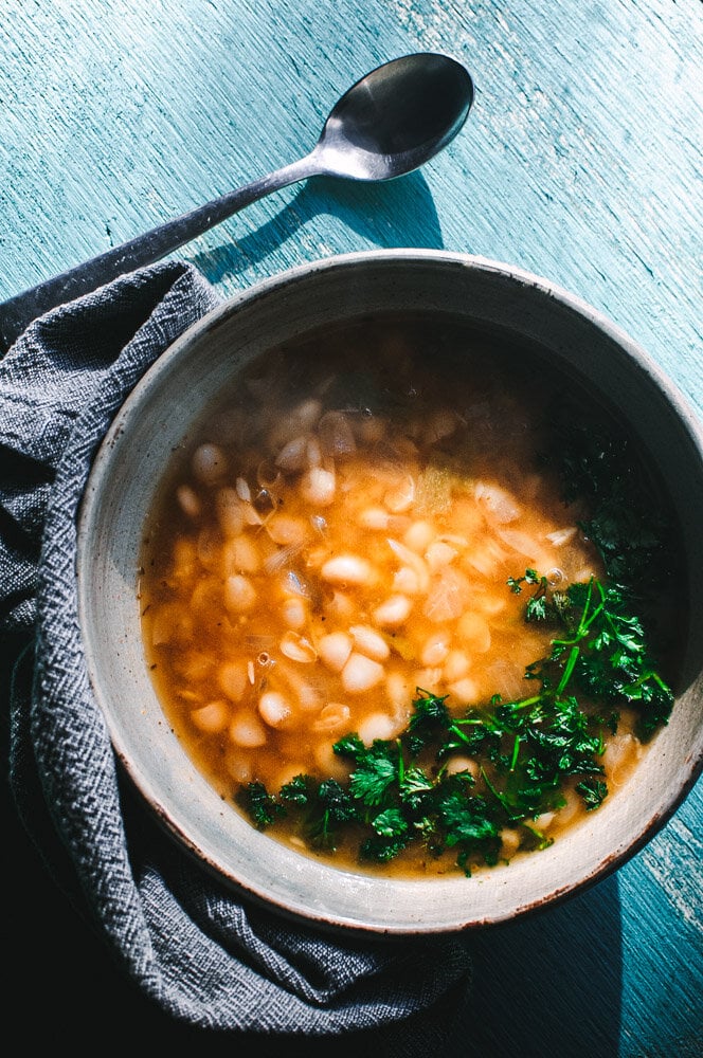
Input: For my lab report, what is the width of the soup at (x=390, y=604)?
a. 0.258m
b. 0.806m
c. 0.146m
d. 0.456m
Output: c. 0.146m
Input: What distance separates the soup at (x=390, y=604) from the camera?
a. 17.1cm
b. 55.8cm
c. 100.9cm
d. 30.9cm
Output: d. 30.9cm
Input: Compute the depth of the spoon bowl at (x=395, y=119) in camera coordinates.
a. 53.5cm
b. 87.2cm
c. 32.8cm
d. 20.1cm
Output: c. 32.8cm
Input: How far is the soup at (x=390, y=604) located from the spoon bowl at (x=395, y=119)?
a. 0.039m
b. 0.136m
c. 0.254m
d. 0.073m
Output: b. 0.136m
